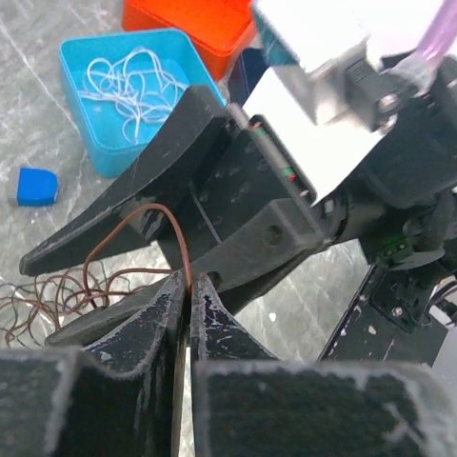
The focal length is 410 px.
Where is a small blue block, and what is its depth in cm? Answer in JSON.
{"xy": [37, 186], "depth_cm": 47.3}
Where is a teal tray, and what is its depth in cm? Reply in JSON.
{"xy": [90, 144], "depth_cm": 49.5}
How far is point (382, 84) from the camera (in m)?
0.14
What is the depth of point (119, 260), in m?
0.47
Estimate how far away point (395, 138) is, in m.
0.20
